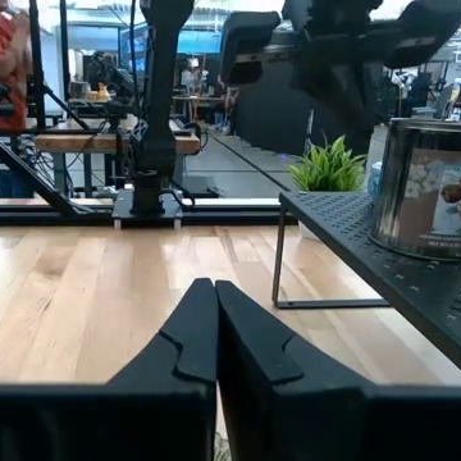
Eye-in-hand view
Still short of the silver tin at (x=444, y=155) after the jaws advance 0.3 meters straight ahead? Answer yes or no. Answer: no
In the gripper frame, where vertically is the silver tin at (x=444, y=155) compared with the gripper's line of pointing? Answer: up by 0.009 meters
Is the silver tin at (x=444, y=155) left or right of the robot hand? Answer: right
